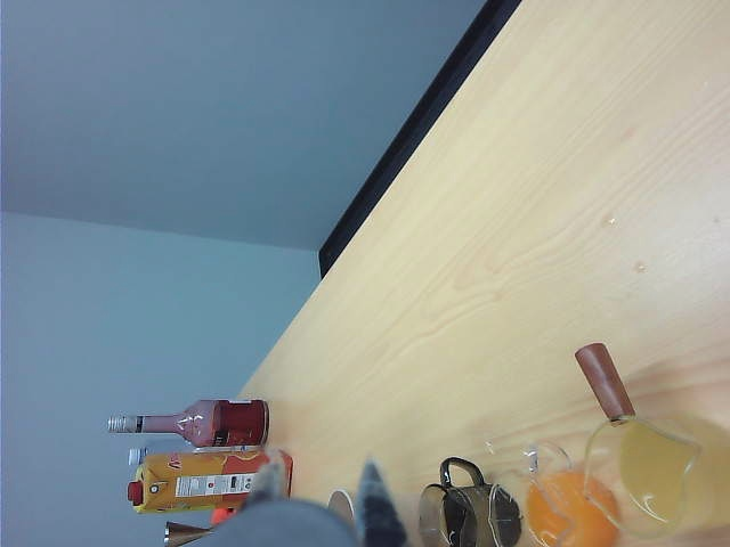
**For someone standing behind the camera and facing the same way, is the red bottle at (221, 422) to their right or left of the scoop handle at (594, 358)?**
left

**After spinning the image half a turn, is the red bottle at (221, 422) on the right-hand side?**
yes

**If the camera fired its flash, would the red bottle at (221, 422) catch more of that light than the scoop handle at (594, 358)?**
no

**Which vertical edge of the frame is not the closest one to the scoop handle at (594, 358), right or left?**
left

